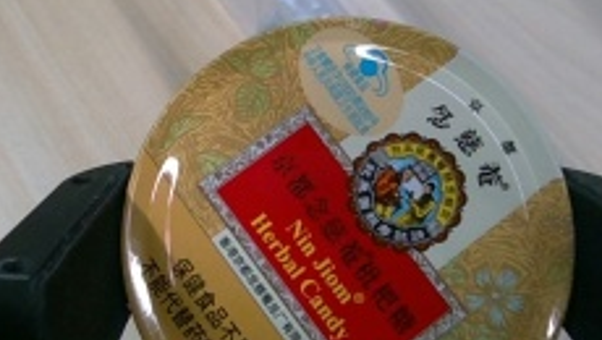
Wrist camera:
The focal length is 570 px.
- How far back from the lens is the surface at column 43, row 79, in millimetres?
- ~262 millimetres
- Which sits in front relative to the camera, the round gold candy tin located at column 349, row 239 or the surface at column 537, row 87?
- The round gold candy tin located at column 349, row 239
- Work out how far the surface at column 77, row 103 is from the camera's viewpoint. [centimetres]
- ~26.0 centimetres
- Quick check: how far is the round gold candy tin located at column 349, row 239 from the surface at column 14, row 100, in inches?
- ~9.2 inches
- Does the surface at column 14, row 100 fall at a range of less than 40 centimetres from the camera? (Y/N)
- Y
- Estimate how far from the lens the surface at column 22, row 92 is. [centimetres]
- ~25.9 centimetres
